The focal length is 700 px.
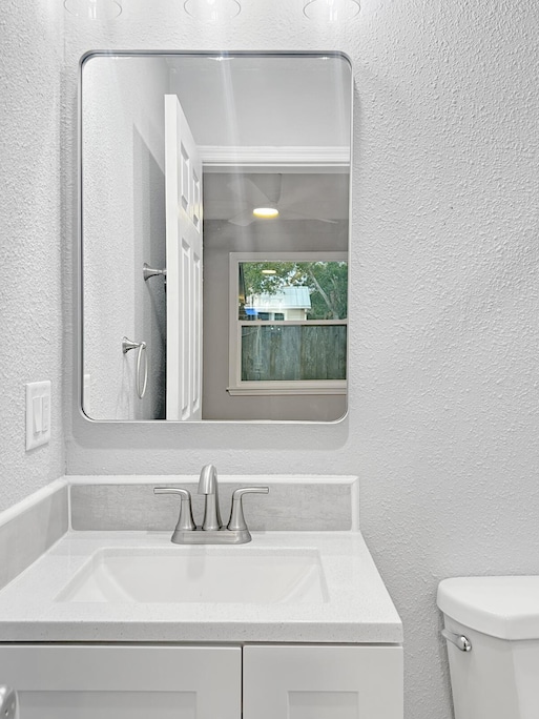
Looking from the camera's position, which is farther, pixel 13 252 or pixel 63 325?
pixel 63 325

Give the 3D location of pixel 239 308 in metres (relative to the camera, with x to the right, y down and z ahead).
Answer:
(-0.07, -0.11, 1.51)

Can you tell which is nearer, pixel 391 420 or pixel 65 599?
pixel 65 599

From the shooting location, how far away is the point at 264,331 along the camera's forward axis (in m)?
1.51

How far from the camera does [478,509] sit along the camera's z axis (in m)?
1.51

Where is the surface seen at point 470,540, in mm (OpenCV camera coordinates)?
(433, 391, 1511)

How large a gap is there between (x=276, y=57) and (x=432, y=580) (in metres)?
1.18

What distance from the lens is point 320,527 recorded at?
58.2 inches

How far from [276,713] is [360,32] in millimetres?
1329

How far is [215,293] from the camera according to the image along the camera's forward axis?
1.51 metres

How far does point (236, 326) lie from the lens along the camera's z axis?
4.96 ft

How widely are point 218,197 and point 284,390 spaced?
44cm

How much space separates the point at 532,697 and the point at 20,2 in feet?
5.16

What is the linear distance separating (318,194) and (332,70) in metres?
0.27

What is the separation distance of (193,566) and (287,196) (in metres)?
0.79

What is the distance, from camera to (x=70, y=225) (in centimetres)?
151

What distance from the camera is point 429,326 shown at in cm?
150

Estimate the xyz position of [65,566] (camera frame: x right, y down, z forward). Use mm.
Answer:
(-369, 373, 1264)

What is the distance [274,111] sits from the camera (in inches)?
59.3

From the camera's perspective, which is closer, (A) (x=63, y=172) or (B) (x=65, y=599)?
(B) (x=65, y=599)

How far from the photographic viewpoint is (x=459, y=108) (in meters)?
1.50
